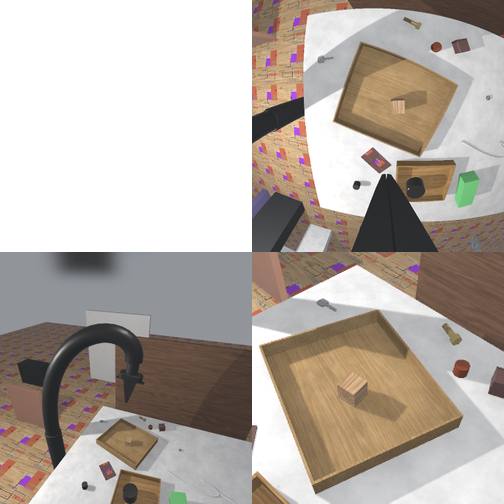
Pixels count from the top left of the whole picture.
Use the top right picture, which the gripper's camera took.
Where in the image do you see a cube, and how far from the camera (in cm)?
[397,106], 34.7 cm

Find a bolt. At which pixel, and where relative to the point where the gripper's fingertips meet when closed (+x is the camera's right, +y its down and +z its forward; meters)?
(413, 23), offset (0.083, -0.298, 0.174)

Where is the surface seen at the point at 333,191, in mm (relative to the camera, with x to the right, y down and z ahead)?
(-174, 259, 517)

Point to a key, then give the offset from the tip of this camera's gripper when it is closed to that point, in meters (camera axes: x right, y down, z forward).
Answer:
(323, 59), offset (-0.157, -0.228, 0.235)

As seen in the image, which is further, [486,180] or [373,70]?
[486,180]

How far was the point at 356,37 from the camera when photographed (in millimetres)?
330

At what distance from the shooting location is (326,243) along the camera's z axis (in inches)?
57.43

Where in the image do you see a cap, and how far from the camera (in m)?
(436,46), 0.302 m

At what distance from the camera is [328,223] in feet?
5.327

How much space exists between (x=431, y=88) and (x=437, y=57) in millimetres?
85

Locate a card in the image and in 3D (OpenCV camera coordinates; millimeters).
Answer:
(376, 160), at (-5, 107, 445)

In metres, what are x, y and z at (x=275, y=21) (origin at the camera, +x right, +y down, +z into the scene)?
(-0.911, -0.948, 0.828)

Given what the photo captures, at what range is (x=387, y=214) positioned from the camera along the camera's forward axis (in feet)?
0.240

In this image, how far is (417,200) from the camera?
1.511 feet

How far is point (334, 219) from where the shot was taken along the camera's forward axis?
1.562 meters

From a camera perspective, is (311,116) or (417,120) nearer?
(417,120)

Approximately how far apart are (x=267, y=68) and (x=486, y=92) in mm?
1539

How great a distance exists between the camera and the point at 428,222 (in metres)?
1.423

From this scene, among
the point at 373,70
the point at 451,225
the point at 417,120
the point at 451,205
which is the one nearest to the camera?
the point at 373,70

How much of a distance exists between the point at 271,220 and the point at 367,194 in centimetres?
158.2

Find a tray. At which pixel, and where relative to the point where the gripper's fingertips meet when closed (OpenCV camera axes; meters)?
[385,85], offset (0.013, -0.149, 0.247)

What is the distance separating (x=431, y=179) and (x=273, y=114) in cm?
58.4

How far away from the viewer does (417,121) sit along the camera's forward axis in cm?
38.9
